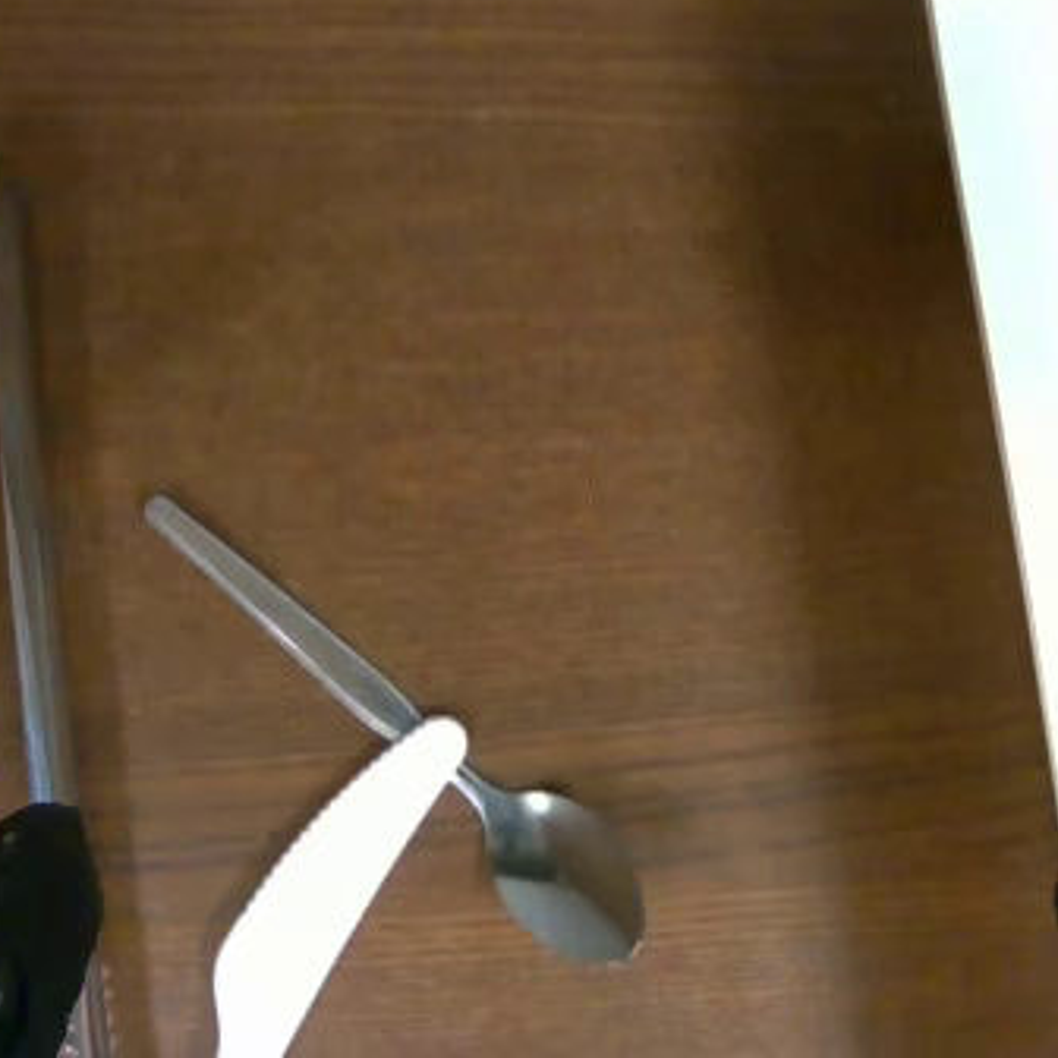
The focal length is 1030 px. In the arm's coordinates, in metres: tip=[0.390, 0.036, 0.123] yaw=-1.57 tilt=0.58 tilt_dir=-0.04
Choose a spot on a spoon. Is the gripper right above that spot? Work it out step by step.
Spoon: pixel (565, 873)
Where the gripper would land: (561, 717)
Gap right in the picture: about 0.001 m
Gap up in the picture: about -0.031 m
Picture right, in the arm's axes = (cos(yaw), sin(yaw)) = (cos(-1.57), sin(-1.57)) = (0.001, -1.000)
Picture up, in the arm's axes = (-sin(yaw), cos(yaw)) = (1.000, 0.001)
Move = gap right * picture right + gap up * picture up = 0.001 * (0.001, -1.000) + (-0.031) * (1.000, 0.001) = (-0.031, -0.001) m
New position = tip + move = (0.390, 0.036) + (-0.031, -0.001) = (0.359, 0.035) m
Length of the move = sqrt((-0.031)^2 + (-0.001)^2) = 0.031 m
Lined up (within 0.02 m)? 0.031 >= 0.02, so no
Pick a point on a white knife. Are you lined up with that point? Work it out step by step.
White knife: pixel (300, 921)
Where the gripper would land: (561, 717)
Gap right in the picture: about -0.055 m
Gap up in the picture: about -0.043 m
Picture right, in the arm's axes = (cos(yaw), sin(yaw)) = (cos(-1.57), sin(-1.57)) = (0.001, -1.000)
Picture up, in the arm's axes = (-sin(yaw), cos(yaw)) = (1.000, 0.001)
Move = gap right * picture right + gap up * picture up = -0.055 * (0.001, -1.000) + (-0.043) * (1.000, 0.001) = (-0.043, 0.055) m
New position = tip + move = (0.390, 0.036) + (-0.043, 0.055) = (0.347, 0.091) m
Length of the move = sqrt((-0.043)^2 + 0.055^2) = 0.070 m
Lined up (within 0.02 m)? 0.070 >= 0.02, so no
